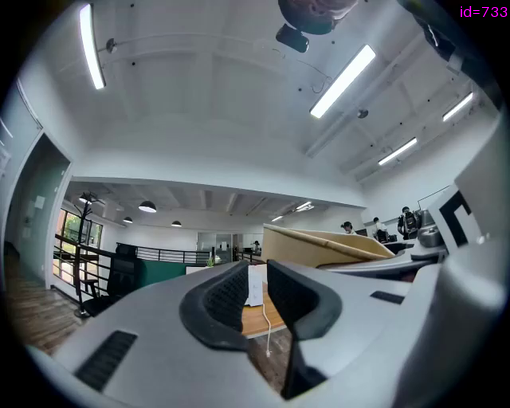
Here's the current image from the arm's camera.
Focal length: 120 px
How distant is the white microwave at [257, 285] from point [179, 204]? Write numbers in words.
six hundred fifty-two centimetres

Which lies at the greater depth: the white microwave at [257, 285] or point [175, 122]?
point [175, 122]

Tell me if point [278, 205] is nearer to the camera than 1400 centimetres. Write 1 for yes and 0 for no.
1

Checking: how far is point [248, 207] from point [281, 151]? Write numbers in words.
four hundred forty-one centimetres

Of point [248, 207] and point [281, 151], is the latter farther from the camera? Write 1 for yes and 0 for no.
0

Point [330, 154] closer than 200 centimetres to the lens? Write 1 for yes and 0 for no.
0

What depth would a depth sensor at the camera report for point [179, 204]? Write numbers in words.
five hundred seventy-eight centimetres

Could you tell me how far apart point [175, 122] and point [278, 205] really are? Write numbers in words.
five hundred sixty-two centimetres

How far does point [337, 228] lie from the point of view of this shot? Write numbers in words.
four hundred eighty-six centimetres

